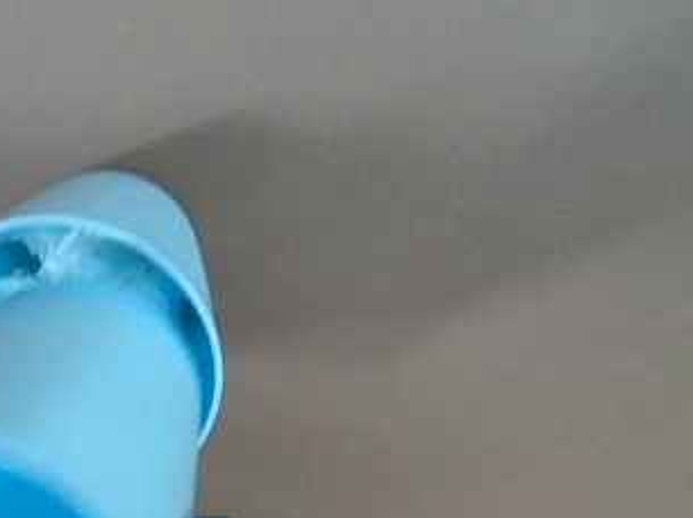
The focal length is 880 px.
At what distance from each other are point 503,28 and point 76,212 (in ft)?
0.438

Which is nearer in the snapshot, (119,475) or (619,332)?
(119,475)

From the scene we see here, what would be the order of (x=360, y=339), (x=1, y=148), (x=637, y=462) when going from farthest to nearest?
(x=637, y=462) → (x=360, y=339) → (x=1, y=148)

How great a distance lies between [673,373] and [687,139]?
79mm

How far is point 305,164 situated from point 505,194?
0.062 m

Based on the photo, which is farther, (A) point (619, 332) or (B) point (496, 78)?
(A) point (619, 332)

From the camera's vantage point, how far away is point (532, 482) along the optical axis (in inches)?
12.39

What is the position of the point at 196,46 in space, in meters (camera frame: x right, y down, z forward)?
(-0.044, -0.062, 0.253)

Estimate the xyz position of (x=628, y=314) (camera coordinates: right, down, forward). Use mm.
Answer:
(89, 18, 296)

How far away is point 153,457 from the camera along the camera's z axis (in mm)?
151

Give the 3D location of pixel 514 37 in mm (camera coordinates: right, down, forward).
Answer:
(48, -65, 262)

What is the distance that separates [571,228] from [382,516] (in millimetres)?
119

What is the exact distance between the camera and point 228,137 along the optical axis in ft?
0.862

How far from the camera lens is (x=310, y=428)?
0.299 m

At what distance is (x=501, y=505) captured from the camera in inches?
12.48

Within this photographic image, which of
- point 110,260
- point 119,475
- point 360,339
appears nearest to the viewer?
point 119,475

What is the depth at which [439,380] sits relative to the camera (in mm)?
298

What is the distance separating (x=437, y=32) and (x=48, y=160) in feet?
0.397

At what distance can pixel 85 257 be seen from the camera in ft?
0.707

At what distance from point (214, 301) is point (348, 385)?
53 mm

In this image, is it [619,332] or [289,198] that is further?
[619,332]

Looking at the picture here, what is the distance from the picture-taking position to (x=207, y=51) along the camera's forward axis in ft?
0.832

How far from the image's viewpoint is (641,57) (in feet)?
0.879
